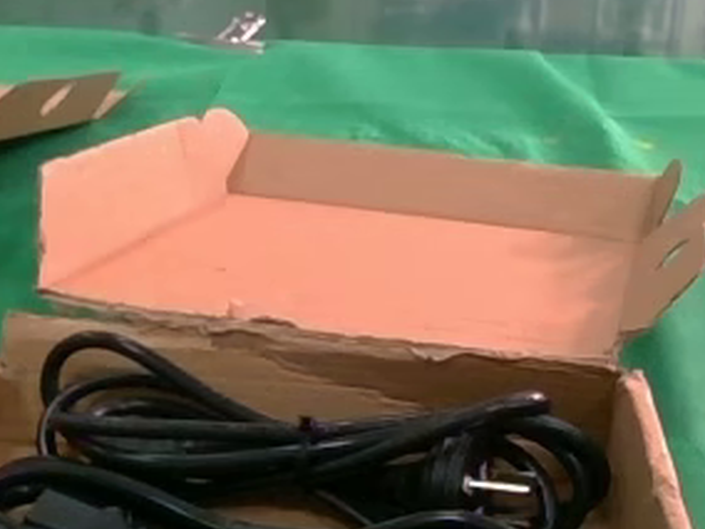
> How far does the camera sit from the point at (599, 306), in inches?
about 16.1 inches
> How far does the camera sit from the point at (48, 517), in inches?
about 12.0 inches
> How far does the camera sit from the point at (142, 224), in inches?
about 18.1 inches
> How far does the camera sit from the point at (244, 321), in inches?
about 14.2 inches
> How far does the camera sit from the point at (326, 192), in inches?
about 20.4 inches
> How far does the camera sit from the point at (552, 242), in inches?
about 18.5 inches
